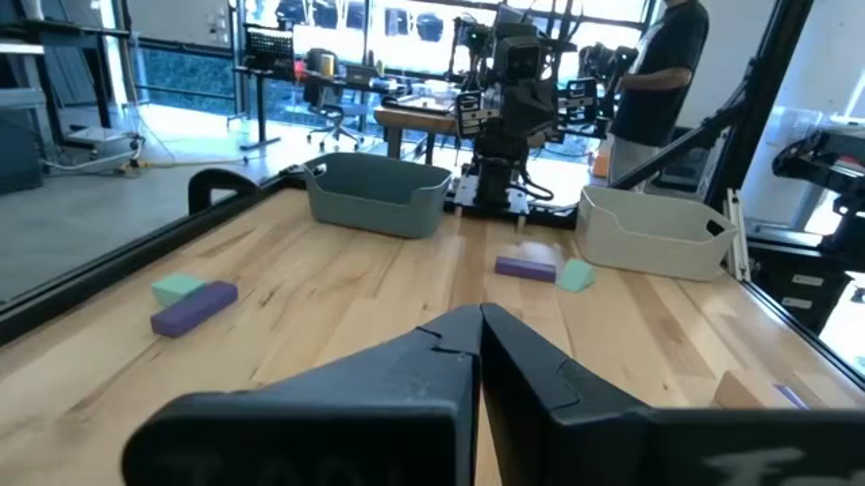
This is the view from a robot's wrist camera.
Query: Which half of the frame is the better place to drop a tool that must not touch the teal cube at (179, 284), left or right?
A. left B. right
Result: B.
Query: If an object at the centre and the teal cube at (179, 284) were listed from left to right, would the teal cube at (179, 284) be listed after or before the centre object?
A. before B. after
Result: A.
